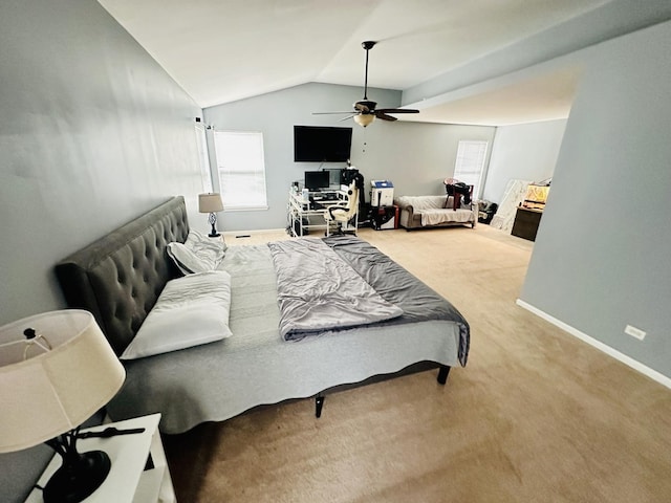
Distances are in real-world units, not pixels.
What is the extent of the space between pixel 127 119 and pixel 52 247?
1098 mm

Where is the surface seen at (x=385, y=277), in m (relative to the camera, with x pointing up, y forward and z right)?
(-0.22, 2.30, 0.42)

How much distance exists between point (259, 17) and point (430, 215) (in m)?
4.93

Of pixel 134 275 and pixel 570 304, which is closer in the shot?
pixel 134 275

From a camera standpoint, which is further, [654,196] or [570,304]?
[570,304]

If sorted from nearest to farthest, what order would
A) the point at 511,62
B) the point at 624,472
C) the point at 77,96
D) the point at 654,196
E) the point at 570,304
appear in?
the point at 77,96 → the point at 624,472 → the point at 654,196 → the point at 570,304 → the point at 511,62

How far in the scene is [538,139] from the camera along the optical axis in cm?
578

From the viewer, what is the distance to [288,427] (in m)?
1.66

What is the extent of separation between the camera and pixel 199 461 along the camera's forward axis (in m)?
1.46

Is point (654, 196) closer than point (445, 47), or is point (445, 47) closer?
point (654, 196)

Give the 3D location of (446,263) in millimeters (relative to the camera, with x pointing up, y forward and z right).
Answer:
(-190, 4289, 1747)

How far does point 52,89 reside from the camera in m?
1.09

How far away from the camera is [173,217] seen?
7.59 ft

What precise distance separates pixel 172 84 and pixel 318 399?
10.6 feet

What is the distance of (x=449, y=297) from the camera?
3258 mm

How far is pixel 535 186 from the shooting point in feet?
18.0

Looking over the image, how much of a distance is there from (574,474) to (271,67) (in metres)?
4.33

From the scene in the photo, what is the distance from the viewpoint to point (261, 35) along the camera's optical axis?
7.19 ft

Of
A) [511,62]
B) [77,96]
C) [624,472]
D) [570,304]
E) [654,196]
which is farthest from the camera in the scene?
[511,62]

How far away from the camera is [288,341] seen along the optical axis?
1534mm

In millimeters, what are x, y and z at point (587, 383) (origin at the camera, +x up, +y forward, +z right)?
(-1006, 2076, 1928)

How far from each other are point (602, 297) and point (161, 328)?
342 cm

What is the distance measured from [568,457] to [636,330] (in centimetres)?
142
